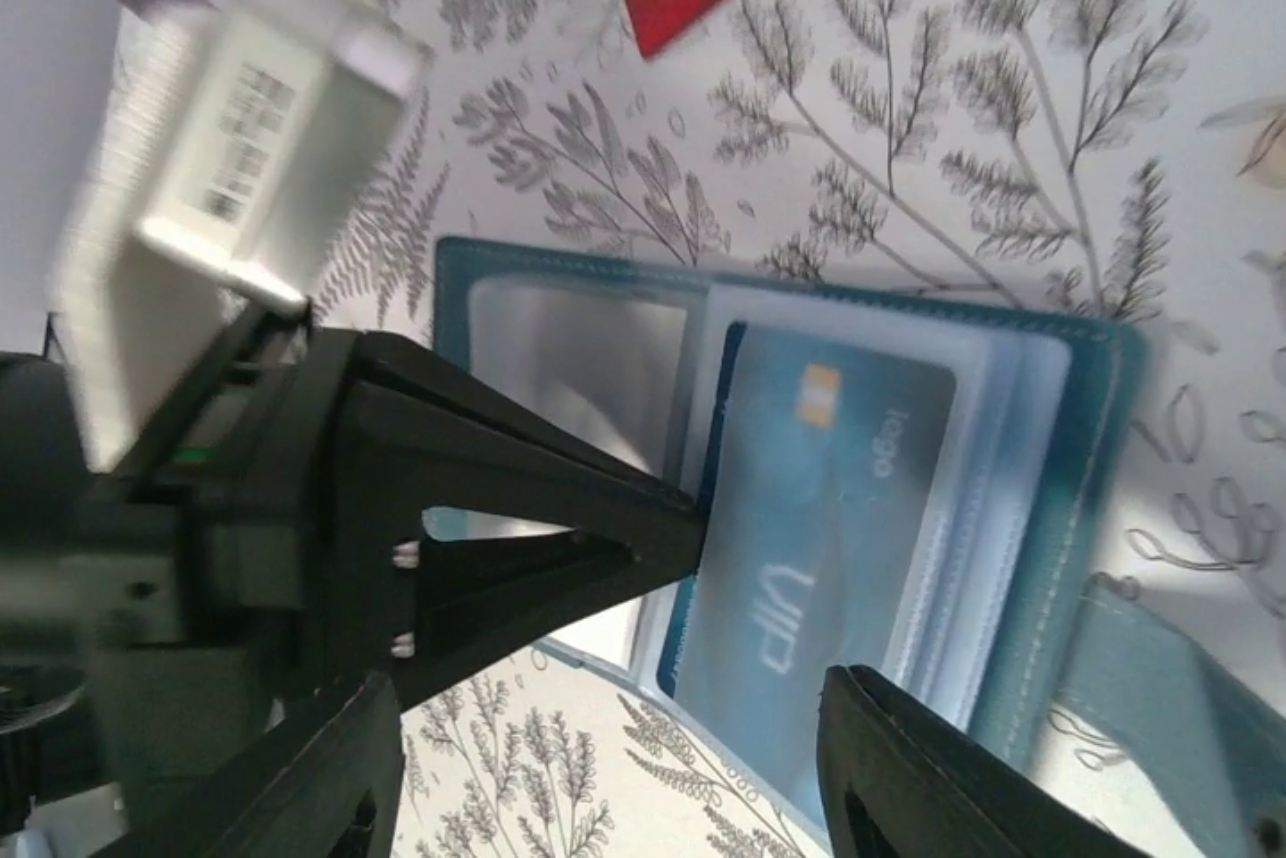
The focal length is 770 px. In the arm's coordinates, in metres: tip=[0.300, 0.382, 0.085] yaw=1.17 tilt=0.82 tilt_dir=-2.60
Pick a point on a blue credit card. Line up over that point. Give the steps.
Blue credit card: pixel (835, 410)
Going straight down, the gripper lands at: (852, 613)
Error right in the image ~ -0.004 m
Error up in the image ~ 0.037 m
Image right, in the arm's axes = (cos(yaw), sin(yaw)) = (cos(1.17), sin(1.17)) = (0.390, 0.921)
Image up, in the arm's axes = (-sin(yaw), cos(yaw)) = (-0.921, 0.390)
Move = error right * image right + error up * image up = -0.004 * (0.390, 0.921) + 0.037 * (-0.921, 0.390) = (-0.036, 0.011) m
Goal = tip + move = (0.300, 0.382) + (-0.036, 0.011) = (0.264, 0.393) m
Length of the move = sqrt((-0.036)**2 + 0.011**2) = 0.038 m
Lined up before moving (within 0.02 m)? 0.038 >= 0.02, so no
